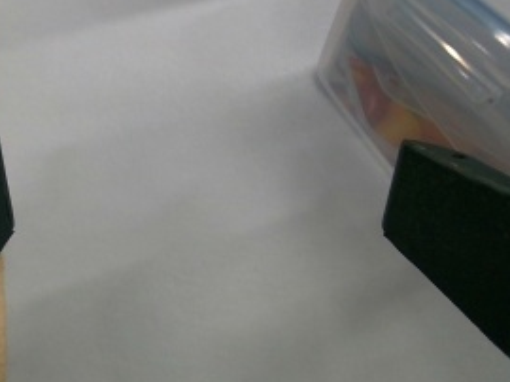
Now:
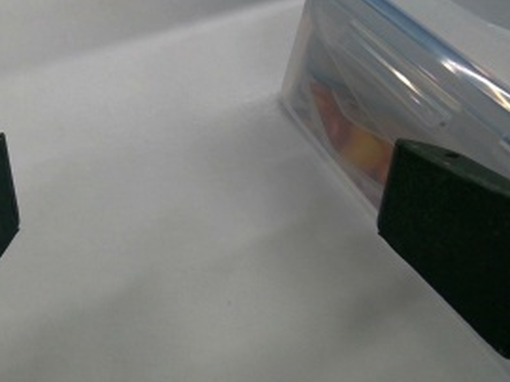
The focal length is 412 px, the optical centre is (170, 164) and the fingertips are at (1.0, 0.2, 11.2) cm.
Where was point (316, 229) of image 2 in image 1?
[332, 213]
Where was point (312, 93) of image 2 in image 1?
[351, 68]
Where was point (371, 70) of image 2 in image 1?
[418, 44]
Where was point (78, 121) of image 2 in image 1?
[111, 88]
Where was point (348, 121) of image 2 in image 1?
[387, 98]
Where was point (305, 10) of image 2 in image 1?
out of view
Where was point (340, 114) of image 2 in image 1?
[380, 90]
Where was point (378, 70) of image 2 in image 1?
[426, 44]
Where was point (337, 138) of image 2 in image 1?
[373, 115]
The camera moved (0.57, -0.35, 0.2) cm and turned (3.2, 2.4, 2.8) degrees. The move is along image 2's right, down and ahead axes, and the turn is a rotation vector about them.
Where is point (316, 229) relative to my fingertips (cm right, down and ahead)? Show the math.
Match in image 1: (332, 213)
Lens distortion: small
Without the rotation = (332, 213) rotated by (-3.2, -2.4, -2.8) degrees = (316, 228)
Disparity in y = 228 − 229 = -1 px, too small to triangulate
Depth by eye ≈ 14.6 cm
Right of the camera = (x − centre x) × depth / focal length = (316 − 170) × 14.6 / 412 = 5.2 cm
Down from the camera = (y − centre y) × depth / focal length = (229 − 164) × 14.6 / 412 = 2.3 cm
From the fingertips = (right, down, depth) − fingertips = (5.2, 2.3, 14.6) − (1.0, 0.2, 11.2) = (4.2, 2.1, 3.4) cm
If I closed now, would that point be between the fingertips? no
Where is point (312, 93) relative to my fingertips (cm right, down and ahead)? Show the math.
Match in image 1: (351, 68)
Lens distortion: small
Without the rotation = (351, 68) rotated by (-3.2, -2.4, -2.8) degrees = (325, 85)
Disparity in x = 325 − 312 = 13 px
Pixels from centre = 325 − 170 = 155 px
Depth = (focal length × move right − pixels from centre × move ahead) / disparity = (412 × 0.57 − 155 × 0.2) / 13 = (234.84 − 31) / 13 = 203.84 / 13 = 15.7 cm
Right of the camera = (x − centre x) × depth / focal length = (312 − 170) × 15.7 / 412 = 5.4 cm
Down from the camera = (y − centre y) × depth / focal length = (93 − 164) × 15.7 / 412 = -2.7 cm
From the fingertips = (right, down, depth) − fingertips = (5.4, -2.7, 15.7) − (1.0, 0.2, 11.2) = (4.4, -2.9, 4.5) cm
If I closed now, would that point be between the fingertips? no
